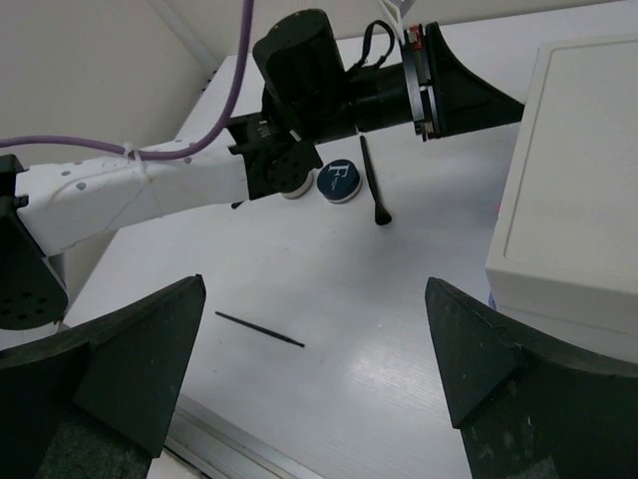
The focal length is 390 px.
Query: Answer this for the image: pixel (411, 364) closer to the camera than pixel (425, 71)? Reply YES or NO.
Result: NO
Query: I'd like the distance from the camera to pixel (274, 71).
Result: 316 mm
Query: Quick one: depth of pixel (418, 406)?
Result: 403 mm
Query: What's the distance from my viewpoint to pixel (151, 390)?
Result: 107 mm
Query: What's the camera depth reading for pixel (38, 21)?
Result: 689 mm
